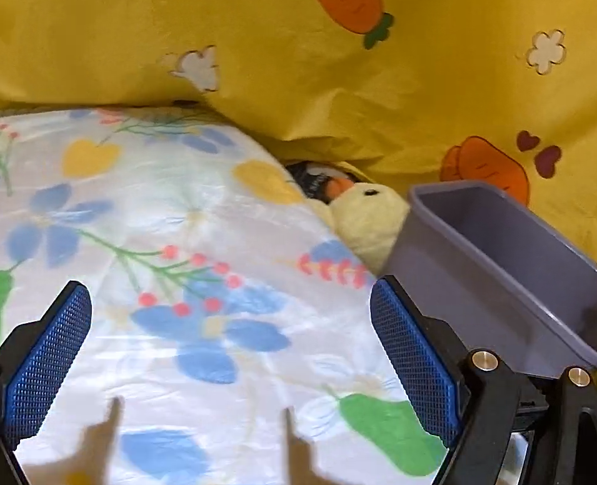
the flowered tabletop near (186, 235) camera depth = 29.6 cm
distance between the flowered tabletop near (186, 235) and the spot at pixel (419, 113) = 45.6 cm
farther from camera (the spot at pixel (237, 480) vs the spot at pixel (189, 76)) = The spot at pixel (189, 76)
